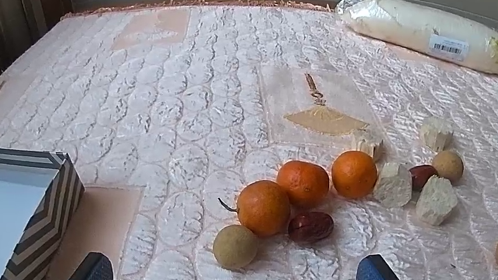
Planning a pinch grasp: is the tan longan near (234,246) narrower than the 0.011 metres finger gap? Yes or no?
no
I'm about to grab the red date near (311,227). How wide is it? Roughly is fine.
Probably around 0.02 metres.
